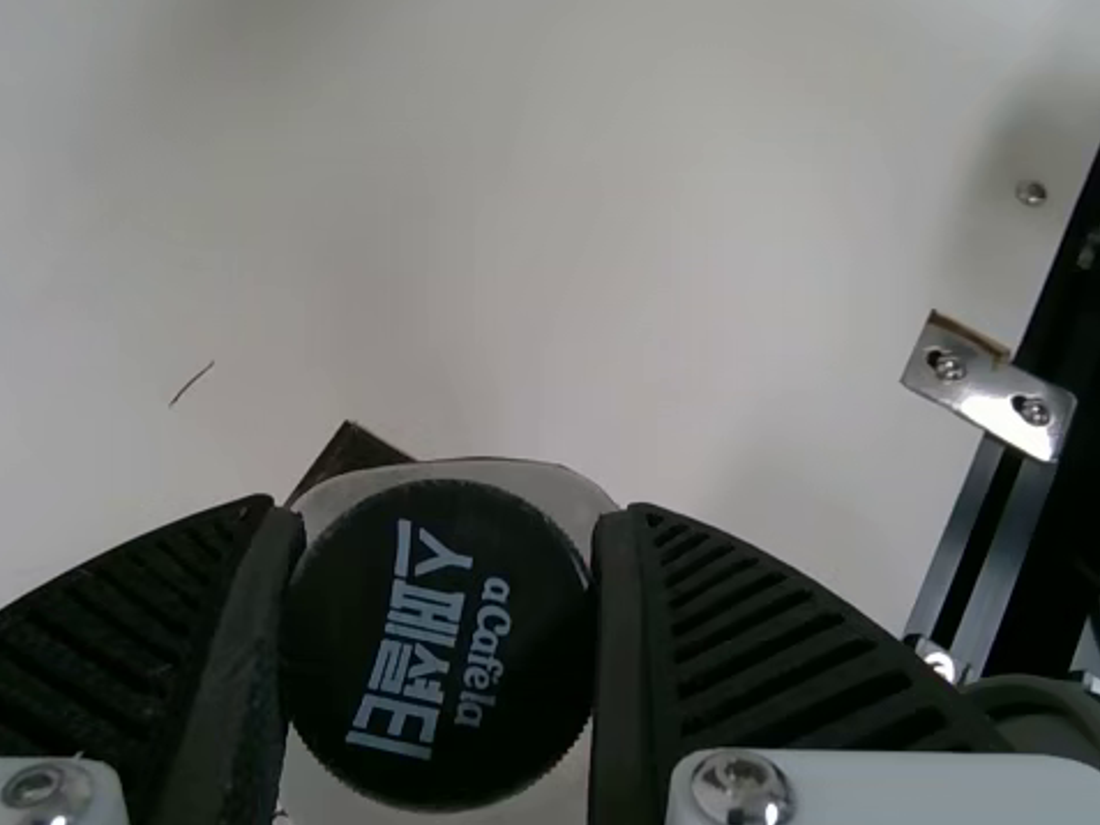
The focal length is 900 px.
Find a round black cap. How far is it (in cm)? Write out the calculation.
Pixel: (441, 604)
Opposite edges: (437, 480), (437, 810)
Span in pixels = 810 - 480 = 330 px
Actual span ≈ 3.9 cm
Distance = focal length * actual span / span in pixels = 900 * 3.9 / 330 = 10.6 cm
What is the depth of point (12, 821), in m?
0.064
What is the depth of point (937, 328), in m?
0.372
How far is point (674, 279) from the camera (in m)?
0.366
